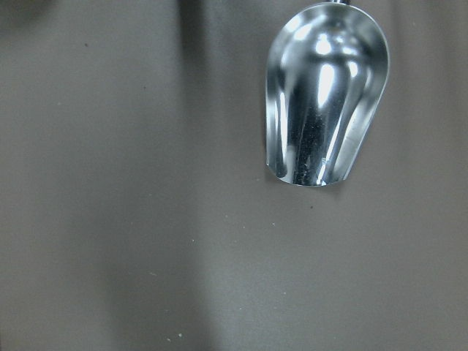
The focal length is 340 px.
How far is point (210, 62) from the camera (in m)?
0.31
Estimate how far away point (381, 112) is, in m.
0.31
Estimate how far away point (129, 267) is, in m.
0.31
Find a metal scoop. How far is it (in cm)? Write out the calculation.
Location: (327, 69)
Edge pixels: (266, 92), (382, 92)
Apparent size = 382 - 266 = 116 px
Actual size ~ 9.4 cm
Depth = focal length * actual size / apparent size = 340 * 9.4 / 116 = 27.6 cm
